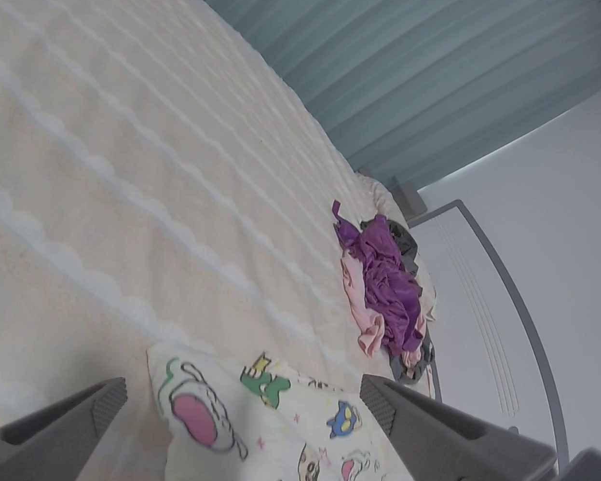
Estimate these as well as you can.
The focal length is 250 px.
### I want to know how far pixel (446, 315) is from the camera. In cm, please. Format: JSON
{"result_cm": 105.6}

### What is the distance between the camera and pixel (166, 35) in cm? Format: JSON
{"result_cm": 34.3}

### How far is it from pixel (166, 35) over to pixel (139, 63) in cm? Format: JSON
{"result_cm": 18.0}

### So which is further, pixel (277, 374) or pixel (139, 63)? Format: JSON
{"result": "pixel (139, 63)"}

